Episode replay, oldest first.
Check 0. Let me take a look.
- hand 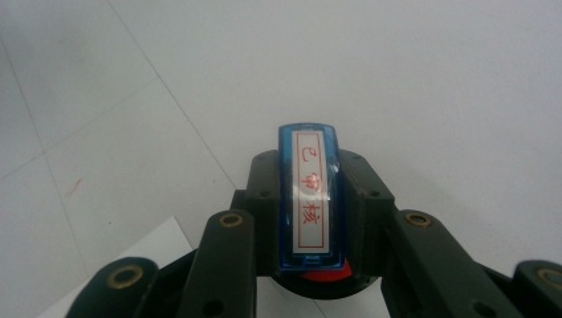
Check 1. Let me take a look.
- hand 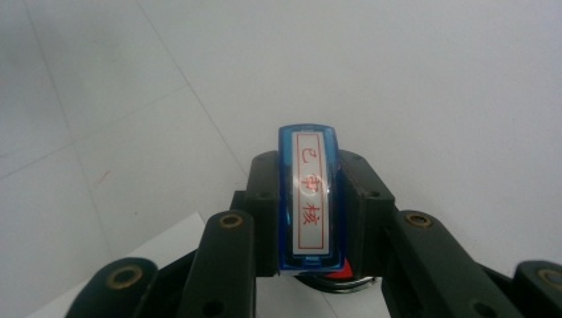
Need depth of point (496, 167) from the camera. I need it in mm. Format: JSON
{"result_mm": 173}
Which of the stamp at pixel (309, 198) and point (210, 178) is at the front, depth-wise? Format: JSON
{"result": "stamp at pixel (309, 198)"}
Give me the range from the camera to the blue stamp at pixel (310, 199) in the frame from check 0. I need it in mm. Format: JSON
{"result_mm": 86}
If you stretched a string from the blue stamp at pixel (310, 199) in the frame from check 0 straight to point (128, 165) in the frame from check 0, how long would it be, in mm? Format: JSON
{"result_mm": 138}
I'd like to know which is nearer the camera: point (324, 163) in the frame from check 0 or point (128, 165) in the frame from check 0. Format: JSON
{"result": "point (324, 163) in the frame from check 0"}
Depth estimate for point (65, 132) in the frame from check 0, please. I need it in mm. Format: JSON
{"result_mm": 196}
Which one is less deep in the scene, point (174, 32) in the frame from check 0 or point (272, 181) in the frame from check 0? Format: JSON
{"result": "point (272, 181) in the frame from check 0"}
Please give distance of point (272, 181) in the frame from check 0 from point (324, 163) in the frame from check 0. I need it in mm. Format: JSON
{"result_mm": 17}
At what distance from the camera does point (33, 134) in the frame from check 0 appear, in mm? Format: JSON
{"result_mm": 199}
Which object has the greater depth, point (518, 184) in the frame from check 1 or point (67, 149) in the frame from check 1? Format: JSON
{"result": "point (67, 149) in the frame from check 1"}
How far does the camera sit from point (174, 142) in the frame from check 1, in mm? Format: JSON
{"result_mm": 198}
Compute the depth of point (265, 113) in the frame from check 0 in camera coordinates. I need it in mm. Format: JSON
{"result_mm": 177}
